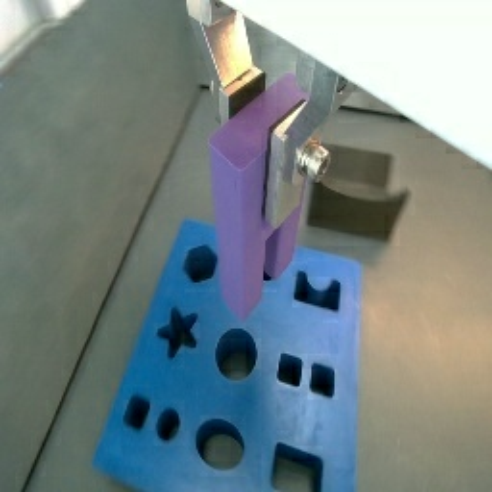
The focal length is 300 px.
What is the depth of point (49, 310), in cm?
34.0
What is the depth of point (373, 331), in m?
0.37
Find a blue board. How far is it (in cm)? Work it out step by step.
Location: (279, 383)
Opposite edges: (134, 355), (357, 361)
Apparent size = √((357 - 134)² + (361 - 355)²) = 223 px
Real size ≈ 22.9 cm
Distance from the camera = focal length · real size / apparent size = 300 · 22.9 / 223 = 30.8 cm
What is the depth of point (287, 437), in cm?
27.3
